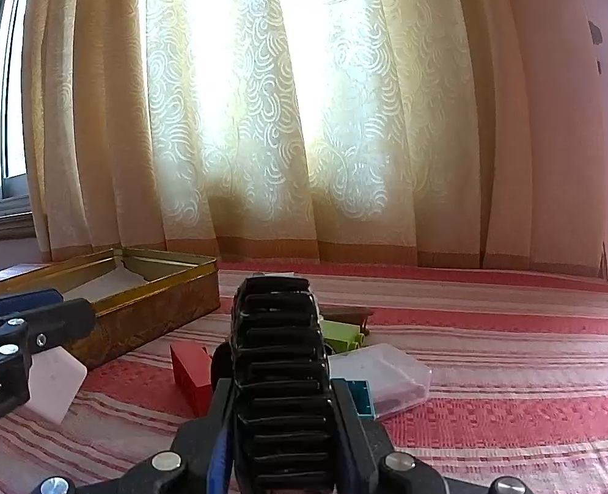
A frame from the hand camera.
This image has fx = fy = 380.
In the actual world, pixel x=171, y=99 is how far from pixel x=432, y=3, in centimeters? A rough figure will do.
43cm
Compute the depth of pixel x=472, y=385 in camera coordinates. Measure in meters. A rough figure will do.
0.24m
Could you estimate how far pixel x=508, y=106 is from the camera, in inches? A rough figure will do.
18in
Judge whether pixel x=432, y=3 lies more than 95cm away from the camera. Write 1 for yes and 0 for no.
0
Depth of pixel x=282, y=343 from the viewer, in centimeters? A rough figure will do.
11cm
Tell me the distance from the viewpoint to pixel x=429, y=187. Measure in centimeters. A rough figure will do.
55cm
